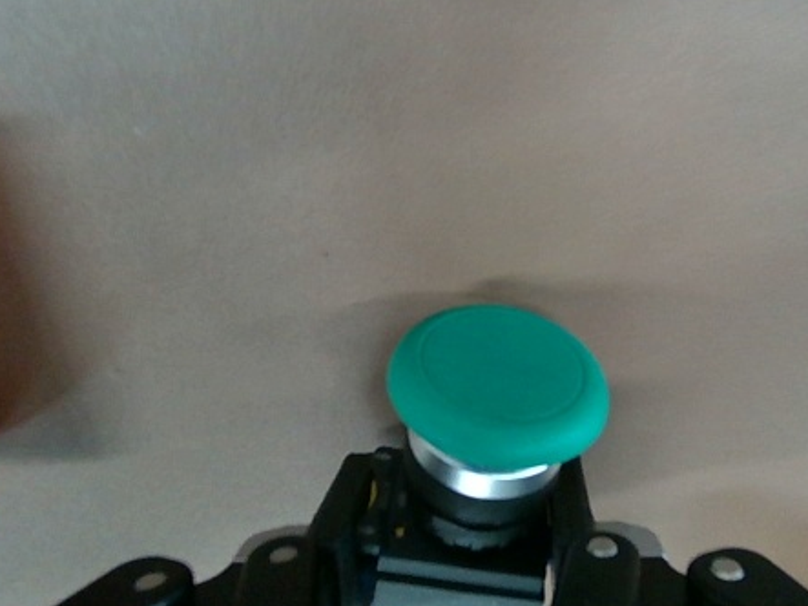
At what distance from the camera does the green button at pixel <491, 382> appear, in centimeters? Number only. 12.3
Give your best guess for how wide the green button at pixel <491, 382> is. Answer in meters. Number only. 0.038
